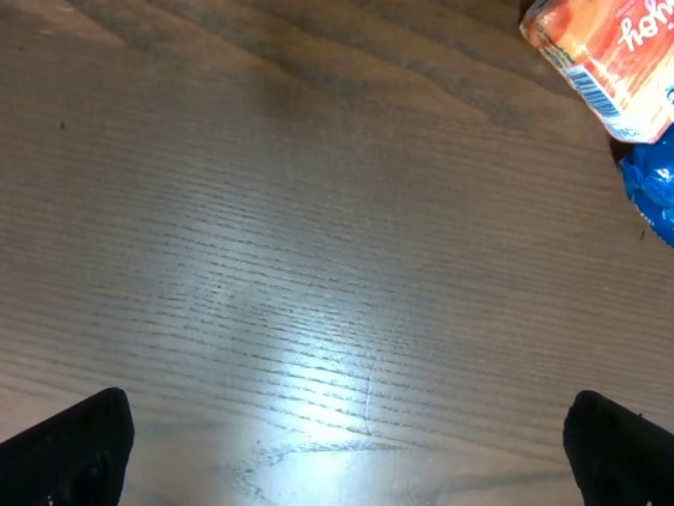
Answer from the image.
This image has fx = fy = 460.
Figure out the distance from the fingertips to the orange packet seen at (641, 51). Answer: Close to 0.180 m.
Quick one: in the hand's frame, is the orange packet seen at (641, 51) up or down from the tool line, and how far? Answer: Go 0.066 m up.
